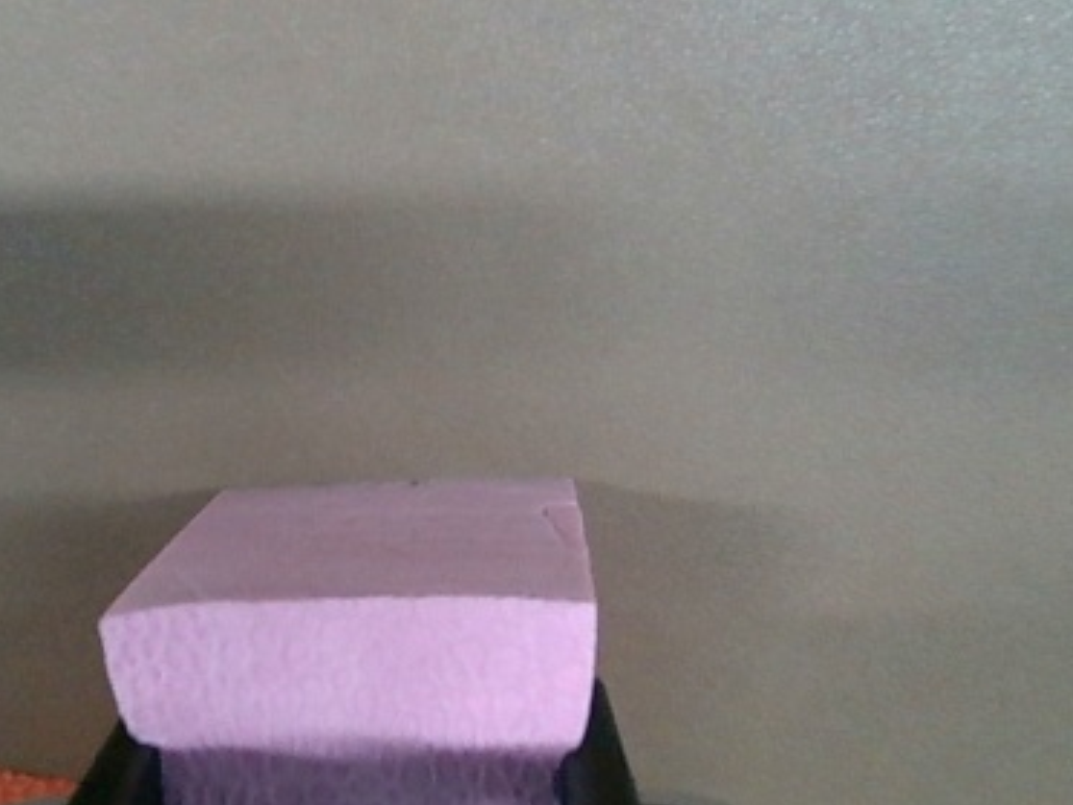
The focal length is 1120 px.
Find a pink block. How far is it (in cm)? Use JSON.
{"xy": [353, 621], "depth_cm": 13.5}
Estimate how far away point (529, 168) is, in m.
0.178
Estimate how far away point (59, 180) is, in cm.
18.2
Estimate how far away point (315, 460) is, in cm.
18.5
